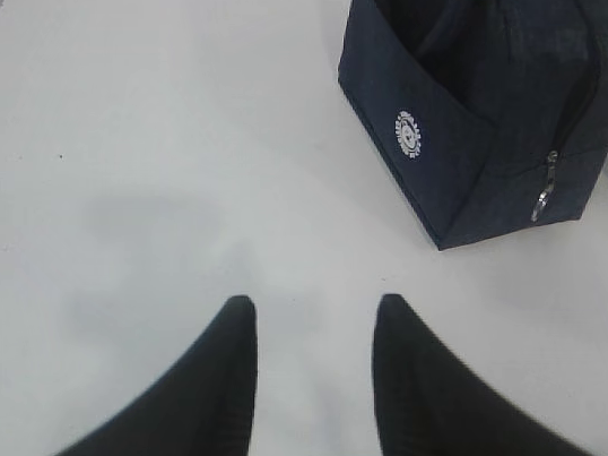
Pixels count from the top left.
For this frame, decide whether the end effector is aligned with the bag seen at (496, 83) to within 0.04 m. No
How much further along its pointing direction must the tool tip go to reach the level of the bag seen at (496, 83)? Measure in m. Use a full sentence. Along the gripper's pointing direction, the bag seen at (496, 83) lies ahead of the fingertips by 0.209 m.
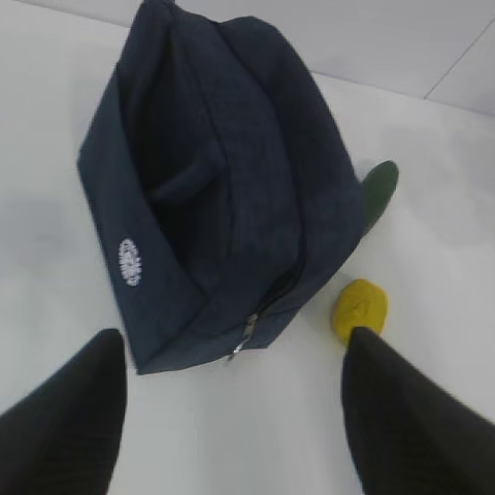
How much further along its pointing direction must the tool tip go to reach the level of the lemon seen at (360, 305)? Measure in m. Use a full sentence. Along the gripper's pointing direction, the lemon seen at (360, 305) lies ahead of the fingertips by 0.307 m.
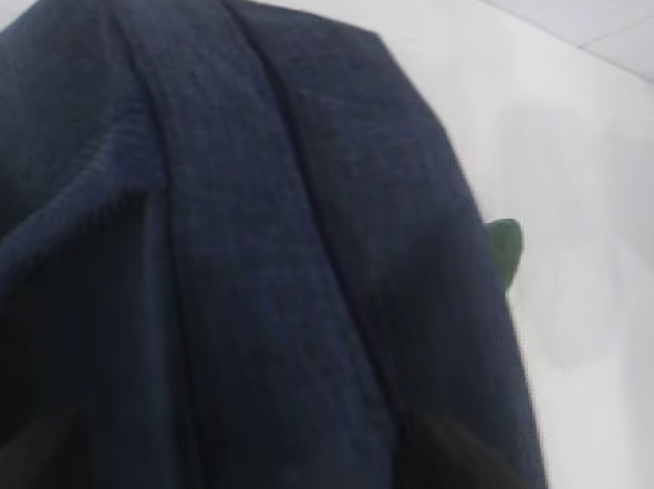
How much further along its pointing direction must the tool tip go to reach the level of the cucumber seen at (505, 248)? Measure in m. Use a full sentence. Along the gripper's pointing direction, the cucumber seen at (505, 248) lies ahead of the fingertips by 0.328 m.
